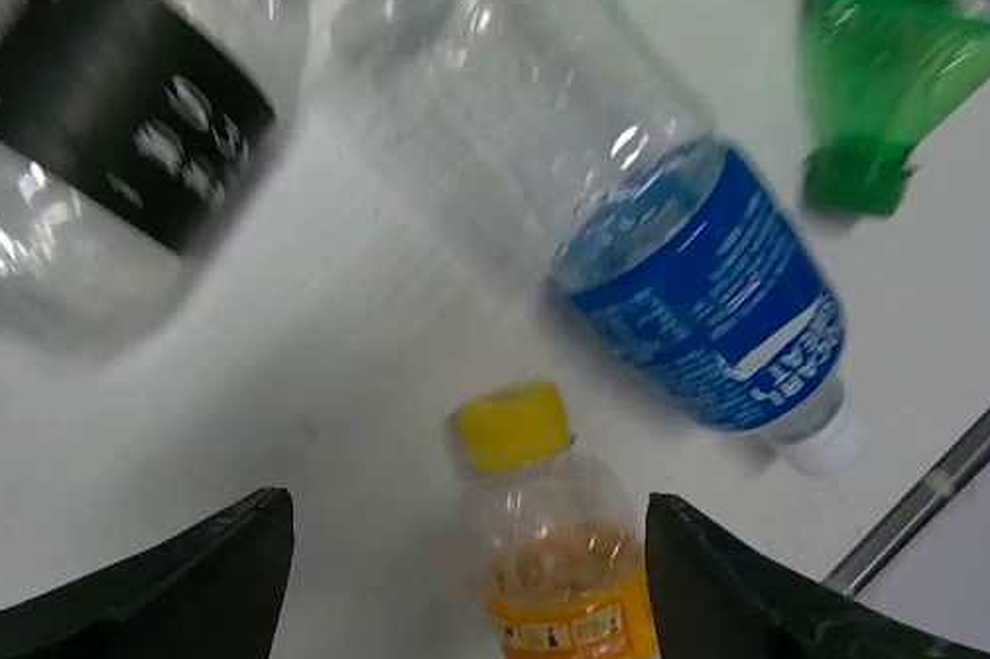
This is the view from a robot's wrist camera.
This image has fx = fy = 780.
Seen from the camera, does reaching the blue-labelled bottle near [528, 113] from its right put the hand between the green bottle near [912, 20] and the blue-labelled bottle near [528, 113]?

yes

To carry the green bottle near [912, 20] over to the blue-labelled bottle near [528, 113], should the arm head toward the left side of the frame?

yes

